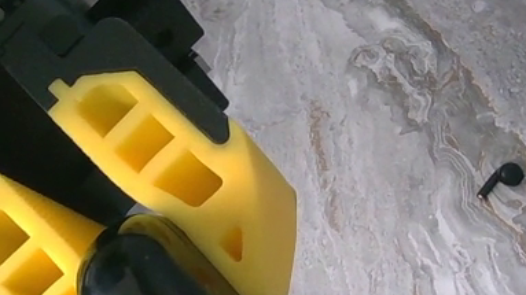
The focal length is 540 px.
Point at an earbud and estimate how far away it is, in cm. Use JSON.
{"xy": [511, 176], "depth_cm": 35.0}
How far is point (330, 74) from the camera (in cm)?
47.2
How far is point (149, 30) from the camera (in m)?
0.15
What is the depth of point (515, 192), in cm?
35.3
